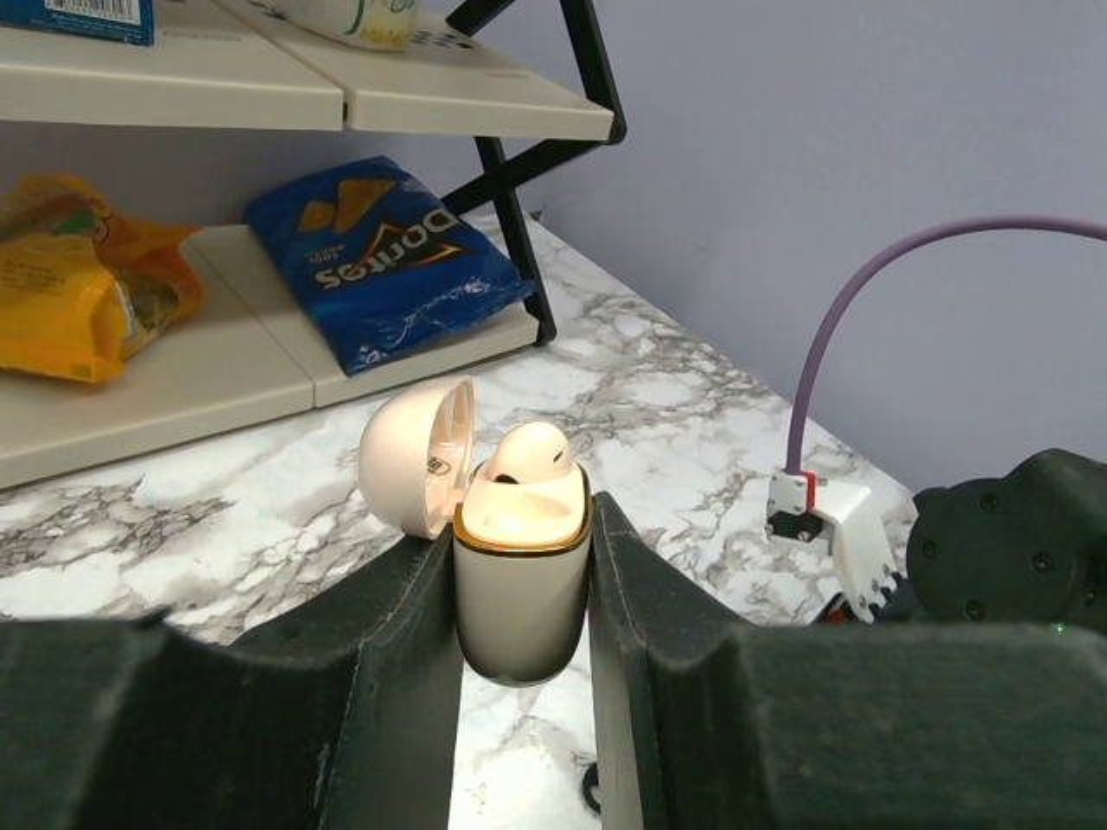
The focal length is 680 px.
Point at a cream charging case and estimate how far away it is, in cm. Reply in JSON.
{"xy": [521, 535], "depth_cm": 10.4}
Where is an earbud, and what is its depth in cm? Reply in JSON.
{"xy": [531, 453], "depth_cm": 12.9}
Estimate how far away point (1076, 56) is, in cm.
54.7
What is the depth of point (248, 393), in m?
0.47
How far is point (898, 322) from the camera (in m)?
0.69
